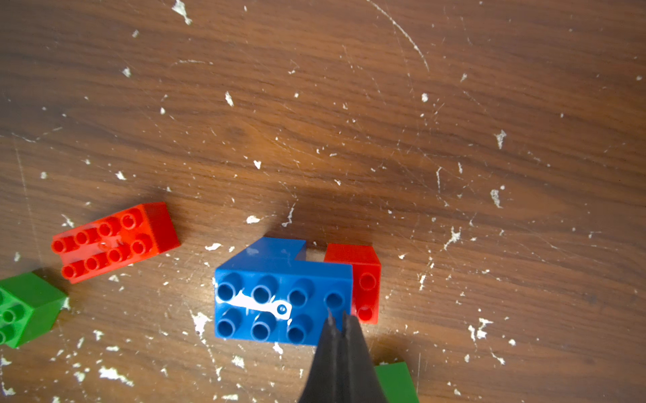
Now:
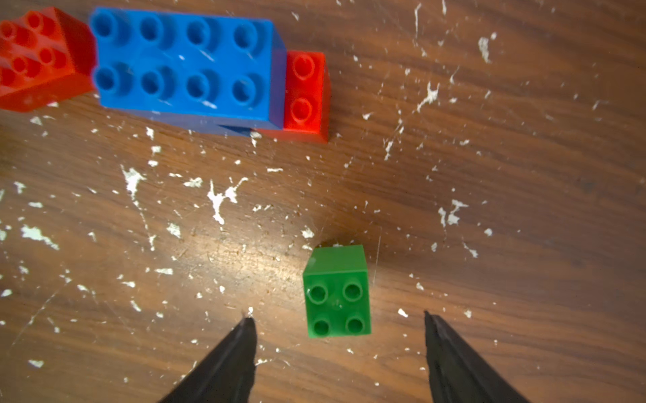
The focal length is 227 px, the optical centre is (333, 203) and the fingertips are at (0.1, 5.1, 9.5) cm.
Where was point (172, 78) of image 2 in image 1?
[276, 325]
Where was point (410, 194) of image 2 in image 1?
[443, 316]
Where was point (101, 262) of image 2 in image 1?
[172, 394]
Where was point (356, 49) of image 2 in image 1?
[390, 205]
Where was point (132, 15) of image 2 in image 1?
[247, 283]
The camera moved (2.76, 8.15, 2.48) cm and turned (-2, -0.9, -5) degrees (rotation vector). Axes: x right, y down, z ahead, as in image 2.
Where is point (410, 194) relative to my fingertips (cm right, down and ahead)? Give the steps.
Same point in image 1: (443, 316)
Lens distortion: small
Corrected for the turn = (443, 316) rotated by (2, 0.9, 5) degrees = (436, 316)
Parallax in y = 316 - 194 = 122 px
Pixels from centre = 316 - 203 = 113 px
Depth = (focal length * move down - pixels from centre * move ahead) / parallax = (227 * 8.15 - 113 * 2.48) / 122 = (1850.05 - 280.24) / 122 = 1569.81 / 122 = 12.9 cm
Right of the camera = (x - centre x) * depth / focal length = (410 - 333) * 12.9 / 227 = 4.4 cm
Down from the camera = (y - centre y) * depth / focal length = (194 - 203) * 12.9 / 227 = -0.5 cm
From the fingertips = (right, down, depth) - fingertips = (4.4, -0.5, 12.9) - (0.1, 5.1, 9.5) = (4.3, -5.6, 3.4) cm
Would the fingertips close on that exact spot? no
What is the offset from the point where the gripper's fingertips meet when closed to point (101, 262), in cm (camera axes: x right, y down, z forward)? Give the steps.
Same point in image 1: (172, 394)
Lens distortion: small, but non-square pixels can throw off triangulation
Depth by eye ≈ 15.5 cm
Right of the camera ≈ -16.0 cm
Down from the camera ≈ 3.8 cm
From the fingertips = (right, down, depth) - fingertips = (-16.0, 3.8, 15.5) - (0.1, 5.1, 9.5) = (-16.1, -1.3, 6.0) cm
Would the fingertips close on that exact spot? no
